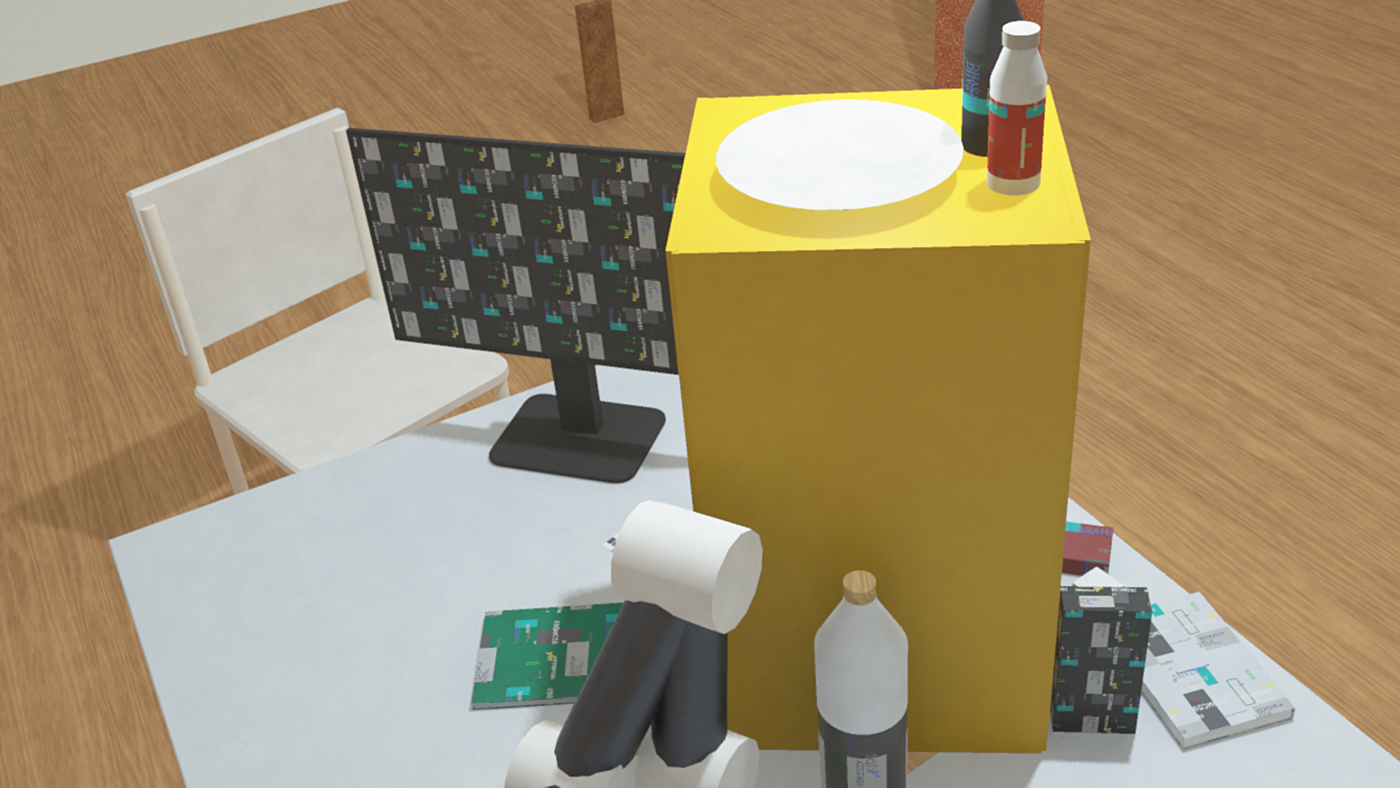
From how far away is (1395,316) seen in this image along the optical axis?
3.340 m

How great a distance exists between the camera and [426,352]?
268.0 cm

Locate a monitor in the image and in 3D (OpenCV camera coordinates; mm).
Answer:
(532, 276), at (-221, -155, 1922)

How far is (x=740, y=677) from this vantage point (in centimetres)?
151.8

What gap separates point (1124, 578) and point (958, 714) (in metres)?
0.353

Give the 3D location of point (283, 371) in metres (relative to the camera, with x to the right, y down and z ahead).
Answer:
(-0.762, -0.041, 2.665)

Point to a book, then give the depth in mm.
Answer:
(1206, 676), 1593 mm

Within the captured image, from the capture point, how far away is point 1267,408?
309.7 cm

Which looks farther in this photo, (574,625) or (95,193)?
(95,193)

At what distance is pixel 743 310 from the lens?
4.123 feet

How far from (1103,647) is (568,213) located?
0.837m

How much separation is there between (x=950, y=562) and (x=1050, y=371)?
0.236m

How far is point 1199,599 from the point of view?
1690 millimetres

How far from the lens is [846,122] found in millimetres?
1383

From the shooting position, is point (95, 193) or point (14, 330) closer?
point (14, 330)

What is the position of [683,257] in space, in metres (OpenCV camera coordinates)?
(-0.014, -0.115, 1.231)

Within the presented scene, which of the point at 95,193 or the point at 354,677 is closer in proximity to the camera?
the point at 354,677

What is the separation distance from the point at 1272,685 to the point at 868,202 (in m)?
0.745

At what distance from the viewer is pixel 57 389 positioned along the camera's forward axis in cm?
353.2
